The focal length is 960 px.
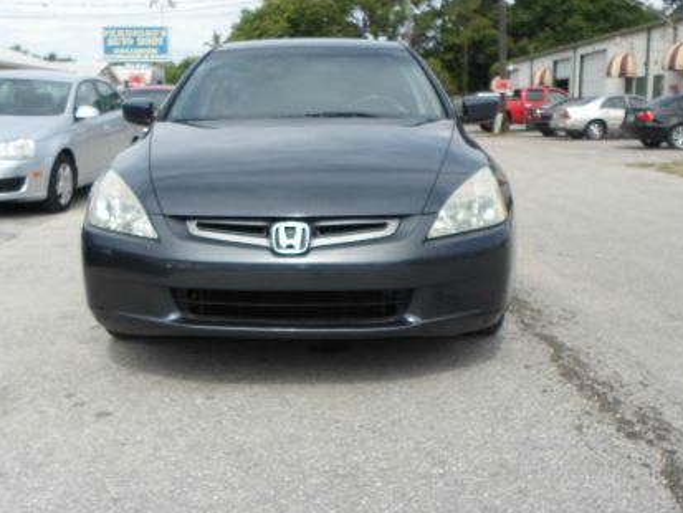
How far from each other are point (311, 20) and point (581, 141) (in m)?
33.9

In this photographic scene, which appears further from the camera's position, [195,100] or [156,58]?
[156,58]

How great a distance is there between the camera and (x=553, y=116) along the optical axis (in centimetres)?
3098

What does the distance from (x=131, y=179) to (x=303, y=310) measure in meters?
0.97

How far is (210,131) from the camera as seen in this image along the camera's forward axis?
470cm

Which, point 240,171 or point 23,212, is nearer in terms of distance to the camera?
point 240,171

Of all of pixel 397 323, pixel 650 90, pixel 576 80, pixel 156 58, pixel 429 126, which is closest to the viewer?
pixel 397 323

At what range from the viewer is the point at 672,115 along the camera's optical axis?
75.0 feet

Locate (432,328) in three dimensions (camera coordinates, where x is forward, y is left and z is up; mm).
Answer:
(3826, -363, -287)

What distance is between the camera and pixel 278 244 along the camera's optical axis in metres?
3.67

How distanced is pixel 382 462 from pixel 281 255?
0.91 metres

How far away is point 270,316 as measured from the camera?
3767 millimetres

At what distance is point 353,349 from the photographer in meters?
4.36

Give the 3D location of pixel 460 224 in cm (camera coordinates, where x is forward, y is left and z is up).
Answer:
(388, -48, 13)

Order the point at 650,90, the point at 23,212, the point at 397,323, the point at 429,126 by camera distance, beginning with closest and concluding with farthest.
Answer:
1. the point at 397,323
2. the point at 429,126
3. the point at 23,212
4. the point at 650,90

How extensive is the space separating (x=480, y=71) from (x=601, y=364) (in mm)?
67249

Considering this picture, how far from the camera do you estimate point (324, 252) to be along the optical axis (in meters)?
3.66

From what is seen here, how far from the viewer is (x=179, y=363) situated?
4198 millimetres

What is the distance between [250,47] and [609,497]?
12.7 ft

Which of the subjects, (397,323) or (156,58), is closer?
(397,323)

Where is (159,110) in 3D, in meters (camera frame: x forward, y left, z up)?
(5.26, 1.01, 0.81)

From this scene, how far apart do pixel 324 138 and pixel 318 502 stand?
204 centimetres

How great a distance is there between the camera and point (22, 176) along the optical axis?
30.5 feet
